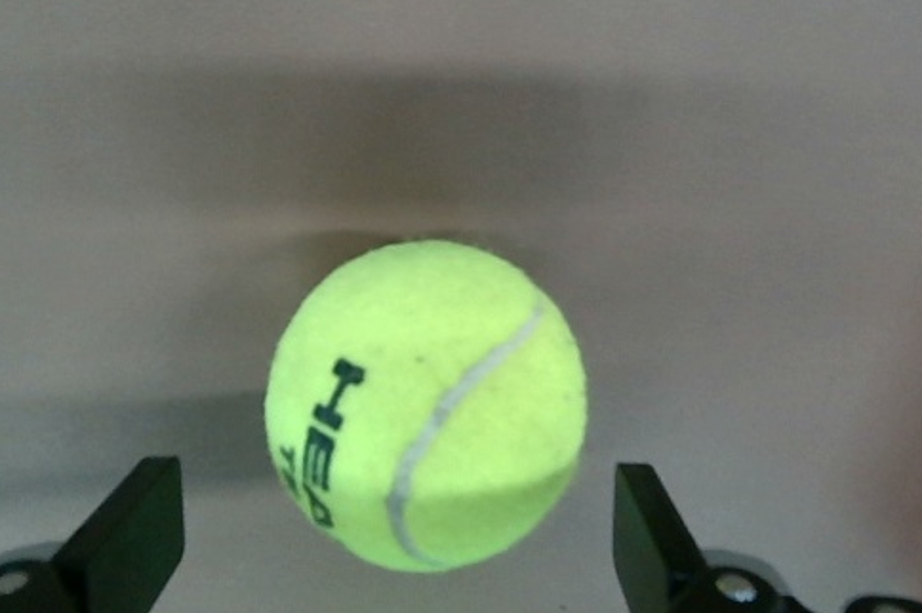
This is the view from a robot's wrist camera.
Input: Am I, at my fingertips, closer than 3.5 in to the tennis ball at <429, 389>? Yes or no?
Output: Yes
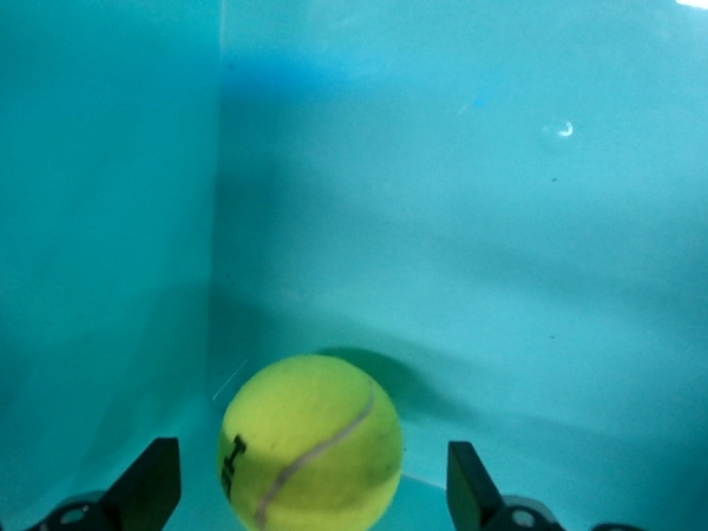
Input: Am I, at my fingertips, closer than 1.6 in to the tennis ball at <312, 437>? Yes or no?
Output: Yes
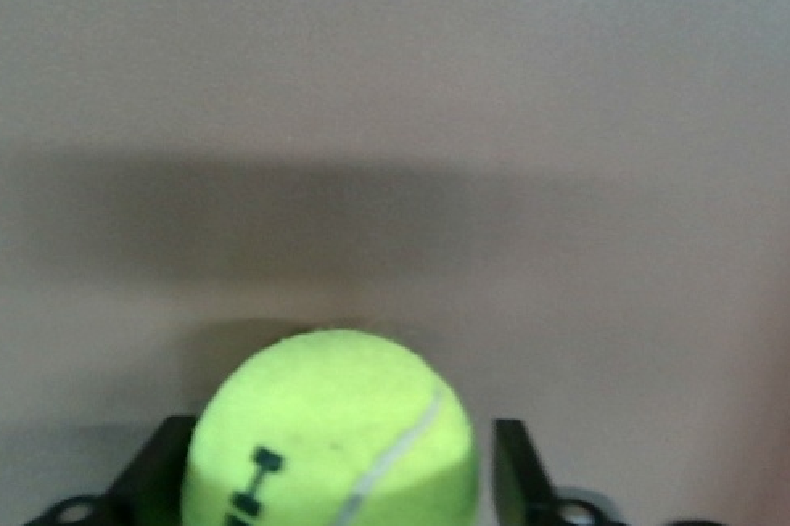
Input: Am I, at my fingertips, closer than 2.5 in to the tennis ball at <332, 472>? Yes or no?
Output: Yes
